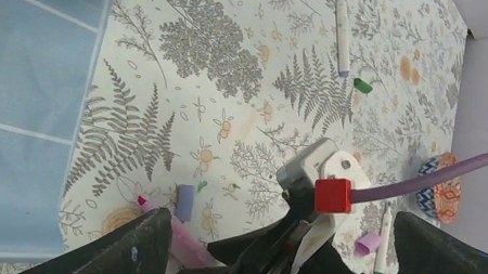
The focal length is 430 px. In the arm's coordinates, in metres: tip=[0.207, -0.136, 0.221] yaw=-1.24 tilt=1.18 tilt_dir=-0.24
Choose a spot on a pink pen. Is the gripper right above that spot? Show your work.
Pink pen: at (189, 250)
Where the gripper would land: (40, 200)
Gap right in the image ≈ 0.112 m
Gap up in the image ≈ -0.045 m
Image right, in the arm's axes = (cos(yaw), sin(yaw)) = (cos(-1.24), sin(-1.24)) = (0.325, -0.946)
Image up, in the arm's axes = (-sin(yaw), cos(yaw)) = (0.946, 0.325)
Move = gap right × image right + gap up × image up = 0.112 × (0.325, -0.946) + (-0.045) × (0.946, 0.325) = (-0.006, -0.121) m
New position = tip + move = (0.207, -0.136) + (-0.006, -0.121) = (0.201, -0.257) m
Distance to move = √((-0.006)² + (-0.121)²) = 0.121 m
Lined up (within 0.02 m)? 0.121 ≥ 0.02, so no
